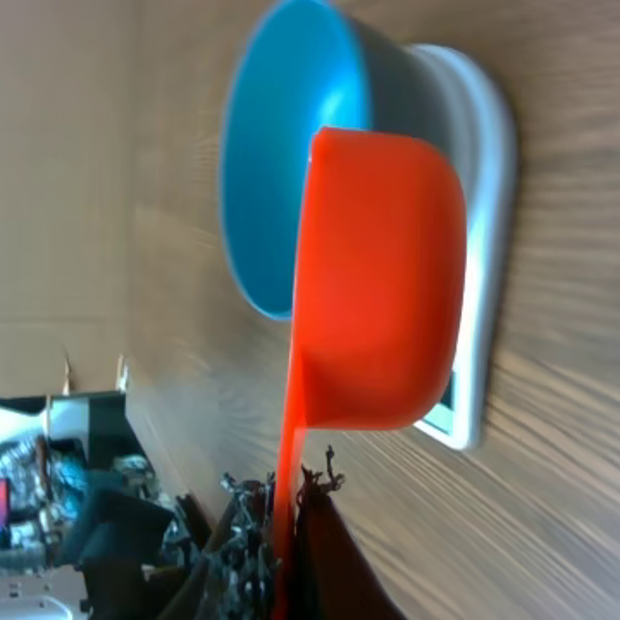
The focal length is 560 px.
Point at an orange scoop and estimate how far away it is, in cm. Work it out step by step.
Position in the image: (379, 276)
Edge pixels: (291, 347), (451, 361)
Span in pixels = √((451 - 291)² + (361 - 347)²) = 161 px
Real span ≈ 2.7 cm
Depth = focal length · real span / span in pixels = 560 · 2.7 / 161 = 9.4 cm
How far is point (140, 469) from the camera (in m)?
4.130
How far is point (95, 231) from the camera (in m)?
1.011
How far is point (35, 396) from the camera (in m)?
1.032
